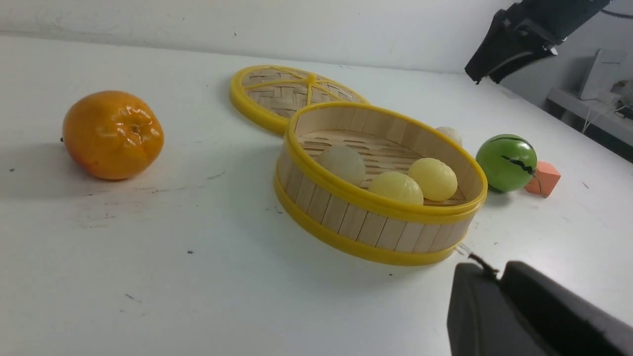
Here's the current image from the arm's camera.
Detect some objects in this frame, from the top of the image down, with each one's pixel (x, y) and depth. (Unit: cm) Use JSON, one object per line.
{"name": "woven bamboo lid", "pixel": [268, 96], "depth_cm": 62.5}
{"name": "orange pumpkin", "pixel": [112, 135], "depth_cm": 37.9}
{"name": "green round object", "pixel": [508, 162], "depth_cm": 57.8}
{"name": "orange block", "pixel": [546, 177], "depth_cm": 63.3}
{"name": "pale yellow ball", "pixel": [437, 181], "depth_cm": 48.0}
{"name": "pale yellow ball", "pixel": [396, 186], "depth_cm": 43.3}
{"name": "round bamboo steamer basket", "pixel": [356, 221], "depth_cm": 40.7}

